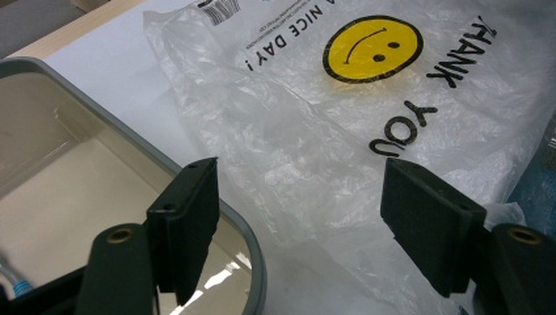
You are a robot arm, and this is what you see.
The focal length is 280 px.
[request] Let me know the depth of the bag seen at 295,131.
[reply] about 263 millimeters
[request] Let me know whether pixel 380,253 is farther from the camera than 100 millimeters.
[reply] yes
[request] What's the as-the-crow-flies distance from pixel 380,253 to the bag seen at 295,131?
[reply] about 125 millimeters
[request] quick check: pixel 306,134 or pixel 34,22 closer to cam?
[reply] pixel 306,134
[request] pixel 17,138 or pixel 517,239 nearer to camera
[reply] pixel 517,239
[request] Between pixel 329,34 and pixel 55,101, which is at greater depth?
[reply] pixel 329,34
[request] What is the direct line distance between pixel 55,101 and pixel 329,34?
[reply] about 278 millimeters
